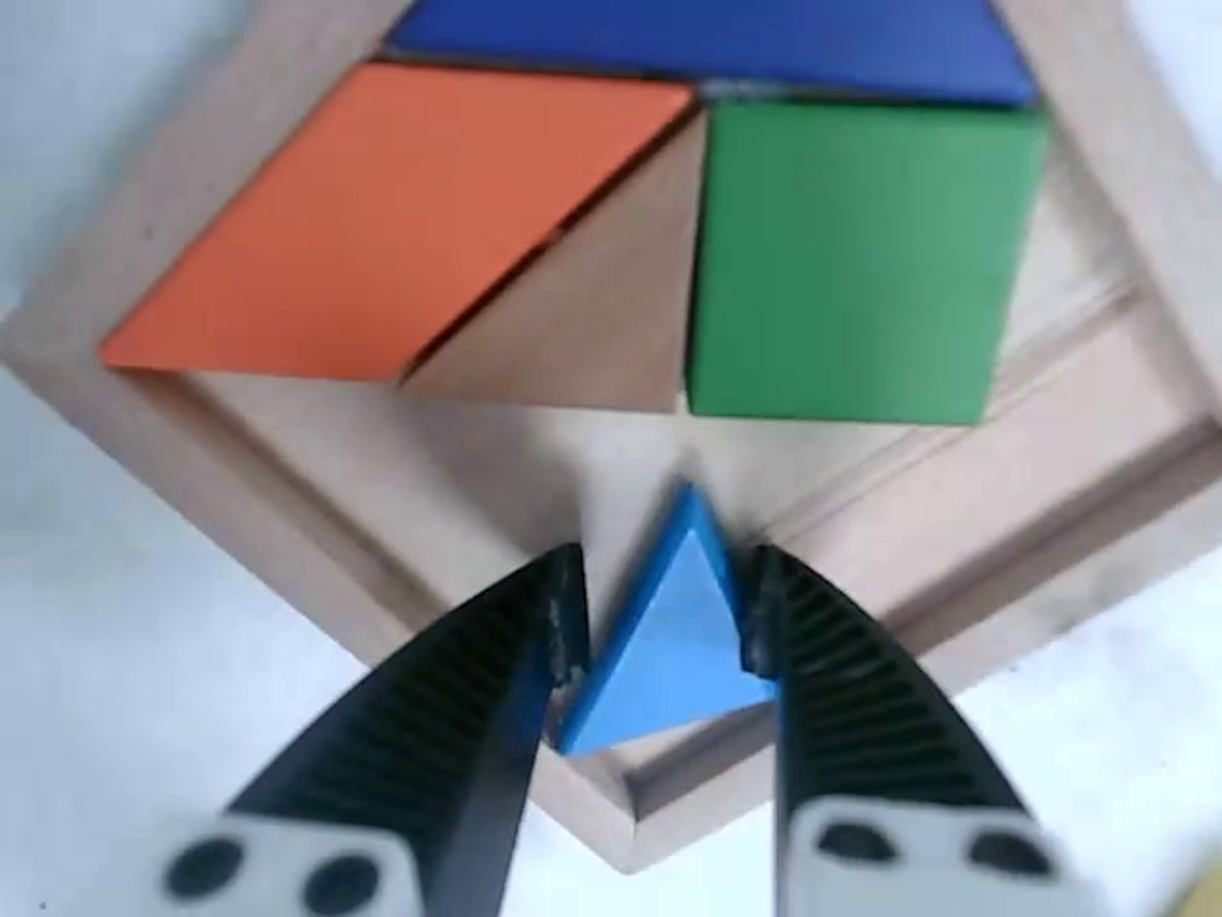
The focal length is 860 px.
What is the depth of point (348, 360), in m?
0.097
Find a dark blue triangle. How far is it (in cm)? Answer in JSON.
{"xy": [902, 48], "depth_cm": 8.3}
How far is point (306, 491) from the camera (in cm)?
11.3
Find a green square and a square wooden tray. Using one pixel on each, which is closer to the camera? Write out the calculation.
Green square: at (867, 224), depth ~ 8.9 cm
Square wooden tray: at (375, 505), depth ~ 11.4 cm
Depths: 8.9 < 11.4
Closer: green square
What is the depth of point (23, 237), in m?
0.099
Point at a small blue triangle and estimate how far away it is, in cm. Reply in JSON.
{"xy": [669, 669], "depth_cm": 11.8}
